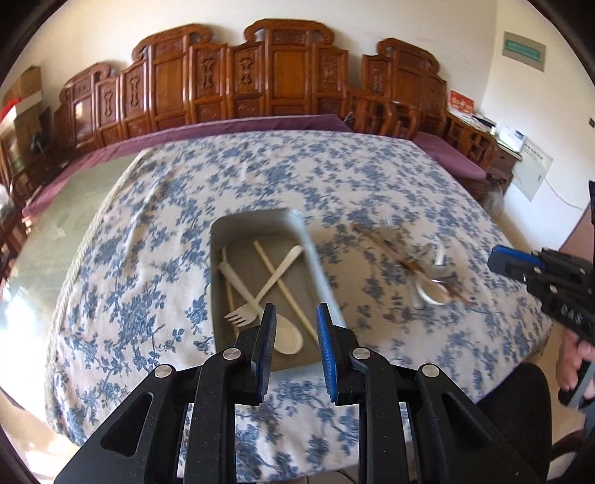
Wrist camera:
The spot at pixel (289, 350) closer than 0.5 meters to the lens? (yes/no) yes
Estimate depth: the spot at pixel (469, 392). 0.192 meters
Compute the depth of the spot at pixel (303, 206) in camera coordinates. 0.402 meters
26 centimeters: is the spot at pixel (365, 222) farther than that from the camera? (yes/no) yes
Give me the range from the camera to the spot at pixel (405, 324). 0.262 meters
